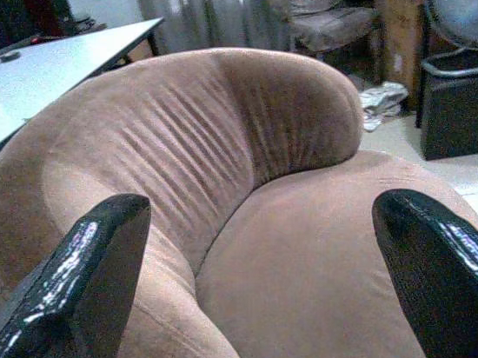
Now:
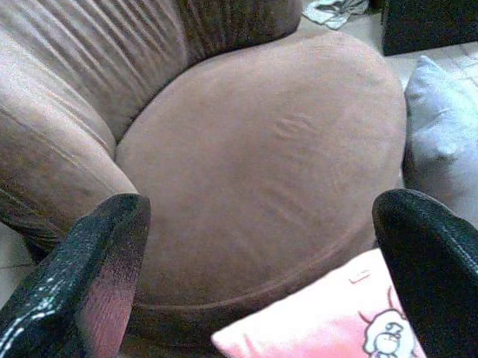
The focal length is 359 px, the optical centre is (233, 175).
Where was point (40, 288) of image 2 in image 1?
on the gripper
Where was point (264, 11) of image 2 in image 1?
[328, 141]
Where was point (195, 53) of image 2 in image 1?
[261, 177]
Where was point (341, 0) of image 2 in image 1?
[375, 105]
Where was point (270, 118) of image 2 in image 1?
[361, 267]
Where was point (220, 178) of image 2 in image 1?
[321, 340]
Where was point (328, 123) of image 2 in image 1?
hidden
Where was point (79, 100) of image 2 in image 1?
[170, 247]
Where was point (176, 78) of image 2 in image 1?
[244, 204]
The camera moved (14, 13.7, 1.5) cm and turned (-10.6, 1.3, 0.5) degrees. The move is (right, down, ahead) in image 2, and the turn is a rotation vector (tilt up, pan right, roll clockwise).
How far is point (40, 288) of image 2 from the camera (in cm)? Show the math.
Same point in image 1: it moves with the camera, so can't triangulate
Depth ≈ 5.9 cm
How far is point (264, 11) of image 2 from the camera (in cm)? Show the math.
Same point in image 1: (328, 141)
Lens distortion: small
Without the rotation = (328, 141) rotated by (10.6, -1.3, -0.5) degrees = (322, 72)
Disparity in y = 72 - 11 = 61 px
Pixels from centre = 72 - 175 = -103 px
Depth = (focal length * move down - pixels from centre * move ahead) / disparity = (359 * 13.7 - (-103) * 1.5) / 61 = (4918.3 - (-154.5)) / 61 = 5072.8 / 61 = 83.2 cm
